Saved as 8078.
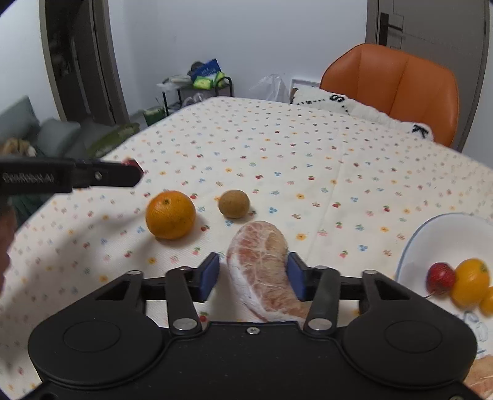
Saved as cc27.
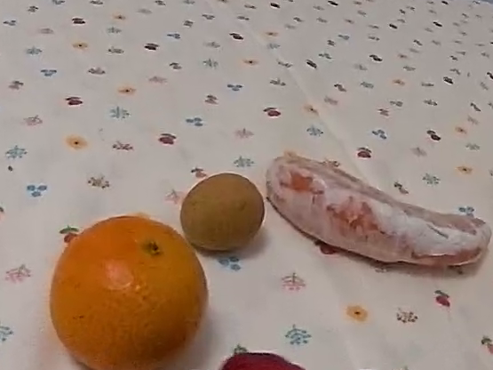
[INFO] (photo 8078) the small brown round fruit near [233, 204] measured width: 28 millimeters.
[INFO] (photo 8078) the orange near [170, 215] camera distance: 172 millimeters.
